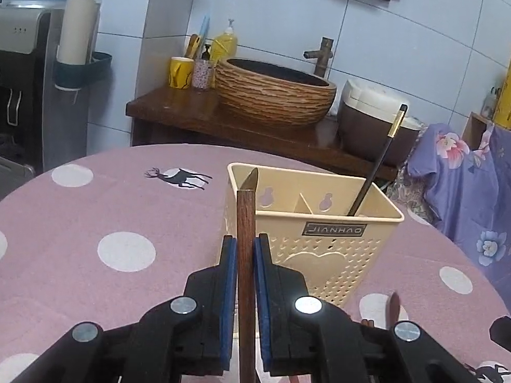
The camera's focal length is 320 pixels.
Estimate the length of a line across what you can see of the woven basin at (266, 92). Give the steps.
Real size ~ 34.4 cm
Edges: (215, 78), (328, 109)
Size in pixels = sqrt((328 - 215)**2 + (109 - 78)**2) = 117 px
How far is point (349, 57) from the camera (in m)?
1.160
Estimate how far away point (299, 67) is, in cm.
120.1
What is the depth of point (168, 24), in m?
0.985
